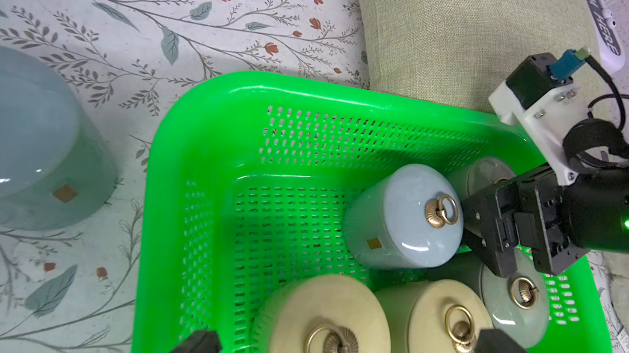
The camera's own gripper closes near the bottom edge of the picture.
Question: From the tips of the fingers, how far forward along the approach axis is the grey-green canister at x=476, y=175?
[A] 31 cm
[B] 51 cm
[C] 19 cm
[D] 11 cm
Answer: [C] 19 cm

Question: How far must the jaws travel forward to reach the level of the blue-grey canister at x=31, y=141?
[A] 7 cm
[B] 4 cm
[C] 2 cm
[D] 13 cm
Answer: [A] 7 cm

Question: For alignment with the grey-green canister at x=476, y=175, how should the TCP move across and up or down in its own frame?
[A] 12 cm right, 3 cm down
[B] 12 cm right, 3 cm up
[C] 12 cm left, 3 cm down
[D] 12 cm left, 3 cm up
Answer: [A] 12 cm right, 3 cm down

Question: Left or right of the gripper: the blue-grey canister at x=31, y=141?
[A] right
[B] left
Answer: [B] left

